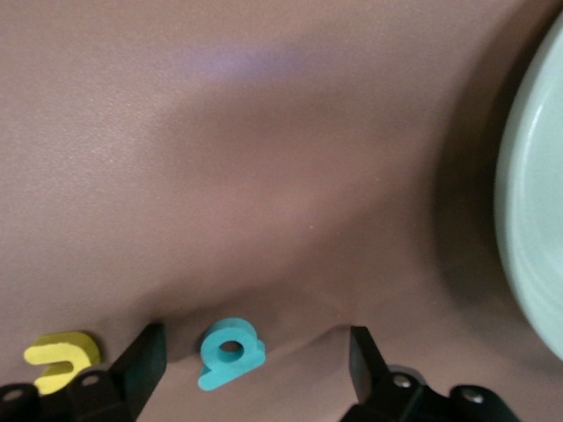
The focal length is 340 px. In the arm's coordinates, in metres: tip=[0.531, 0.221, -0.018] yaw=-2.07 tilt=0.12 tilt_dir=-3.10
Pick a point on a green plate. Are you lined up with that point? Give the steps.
Green plate: pixel (529, 195)
Going straight down, the gripper lands at: (261, 336)
Error right in the image ≈ 0.107 m
Error up in the image ≈ 0.071 m
Image right, in the arm's axes = (cos(yaw), sin(yaw)) = (cos(-2.07), sin(-2.07)) = (-0.479, -0.878)
Image up, in the arm's axes = (-sin(yaw), cos(yaw)) = (0.878, -0.479)
Move = error right · image right + error up · image up = 0.107 · (-0.479, -0.878) + 0.071 · (0.878, -0.479) = (0.011, -0.128) m
New position = tip + move = (0.531, 0.221) + (0.011, -0.128) = (0.542, 0.093) m
Distance to move = √(0.011² + (-0.128)²) = 0.128 m
Lined up (within 0.02 m)? 0.128 ≥ 0.02, so no
